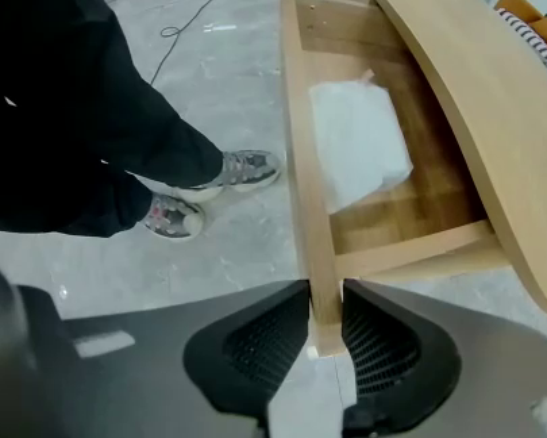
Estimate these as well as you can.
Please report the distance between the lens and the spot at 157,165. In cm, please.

36.6

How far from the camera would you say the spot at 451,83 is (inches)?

4.2

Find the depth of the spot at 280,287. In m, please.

0.106

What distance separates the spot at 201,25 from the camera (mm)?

734

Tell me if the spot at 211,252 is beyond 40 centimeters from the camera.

Yes.

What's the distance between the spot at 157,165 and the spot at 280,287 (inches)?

14.4

